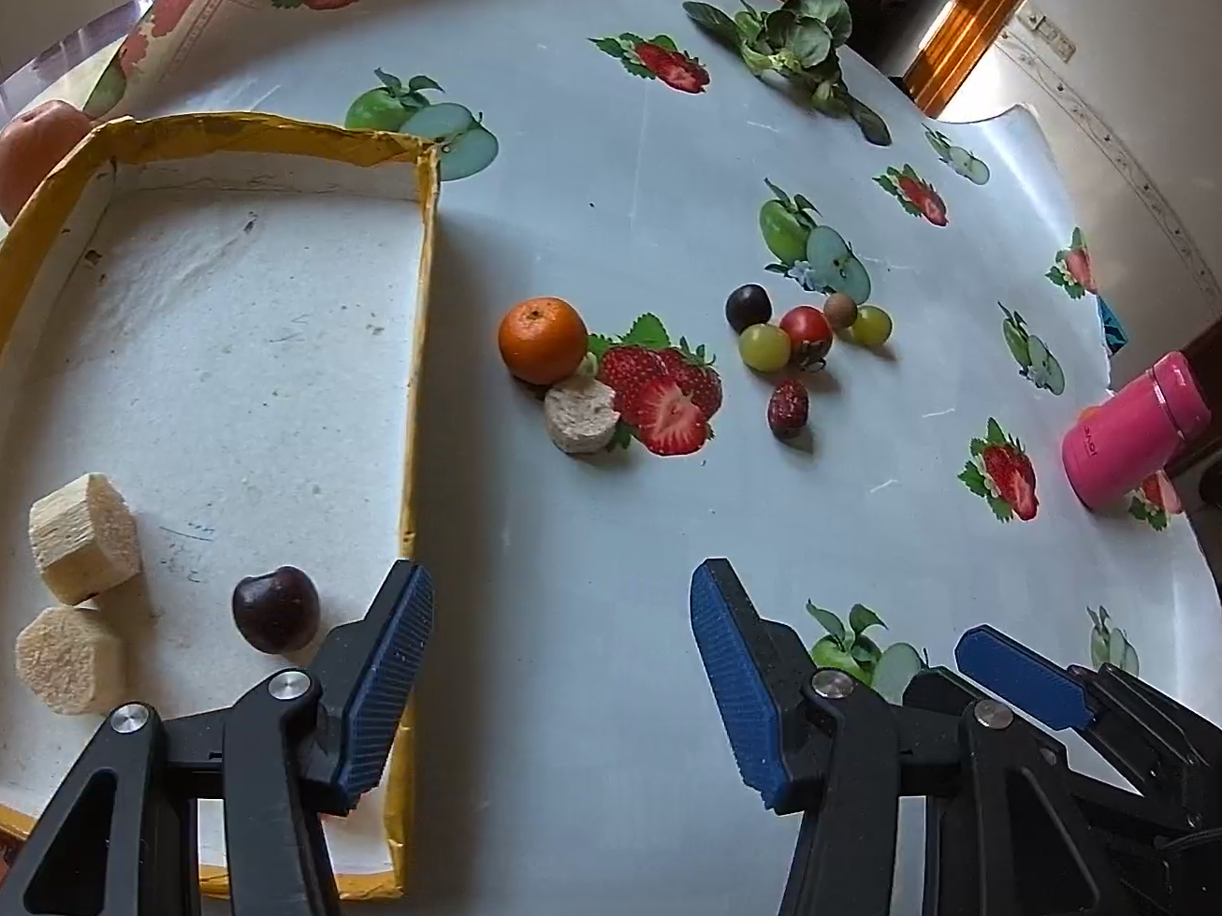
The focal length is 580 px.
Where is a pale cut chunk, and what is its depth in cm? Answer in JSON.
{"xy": [81, 529], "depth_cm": 12.9}
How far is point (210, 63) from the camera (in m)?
0.267
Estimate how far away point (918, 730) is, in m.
0.067
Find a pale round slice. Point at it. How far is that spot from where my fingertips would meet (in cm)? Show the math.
Where the fingertips would meet: at (559, 574), depth ≈ 13.1 cm
Pale round slice: at (580, 406), depth ≈ 22.3 cm
Ahead = object depth - fingertip depth = 22.3 - 13.1 = 9.2 cm
Right of the fingertips ≈ 0.8 cm
Down from the fingertips ≈ -4.1 cm
Straight-line distance = √(ahead² + right² + down²) = √(9.2² + 0.8² + (-4.1)²) = 10.1 cm
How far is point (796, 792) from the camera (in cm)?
6.2
